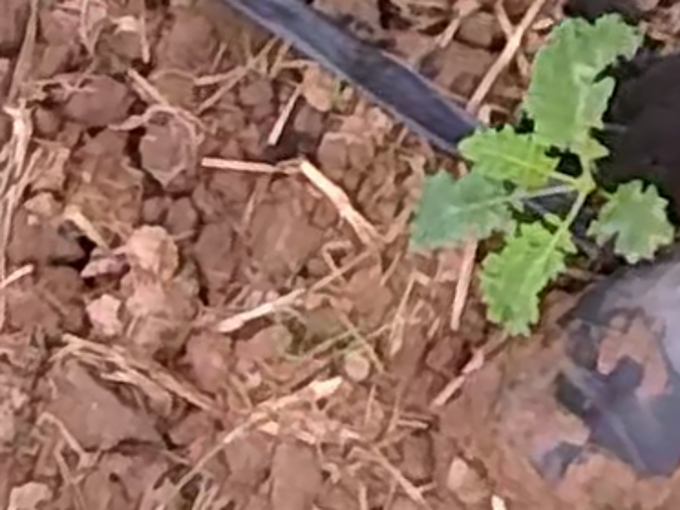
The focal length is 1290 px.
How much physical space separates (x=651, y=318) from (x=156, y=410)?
0.782ft

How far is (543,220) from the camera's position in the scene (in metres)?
0.616

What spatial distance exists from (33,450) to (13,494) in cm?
2.3

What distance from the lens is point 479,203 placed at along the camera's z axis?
61.2 centimetres

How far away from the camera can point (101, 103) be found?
663 mm

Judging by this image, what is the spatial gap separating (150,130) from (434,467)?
22.2 centimetres

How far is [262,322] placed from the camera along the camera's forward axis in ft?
2.109

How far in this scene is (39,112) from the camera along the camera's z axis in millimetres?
658

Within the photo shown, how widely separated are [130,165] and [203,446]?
15.0 cm

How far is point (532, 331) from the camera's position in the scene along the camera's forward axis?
2.019 feet

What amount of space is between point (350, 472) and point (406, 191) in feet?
0.468

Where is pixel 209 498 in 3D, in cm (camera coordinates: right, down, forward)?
(-6.5, 12.1, 63.3)

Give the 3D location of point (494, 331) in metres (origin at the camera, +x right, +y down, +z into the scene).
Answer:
(0.074, 0.038, 0.642)

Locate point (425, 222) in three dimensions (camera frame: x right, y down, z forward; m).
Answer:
(0.040, -0.016, 0.628)

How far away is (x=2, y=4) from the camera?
661 millimetres

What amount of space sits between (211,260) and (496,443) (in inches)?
6.87

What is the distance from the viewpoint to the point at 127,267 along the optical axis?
64.8cm

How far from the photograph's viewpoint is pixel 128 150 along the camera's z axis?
2.164 ft
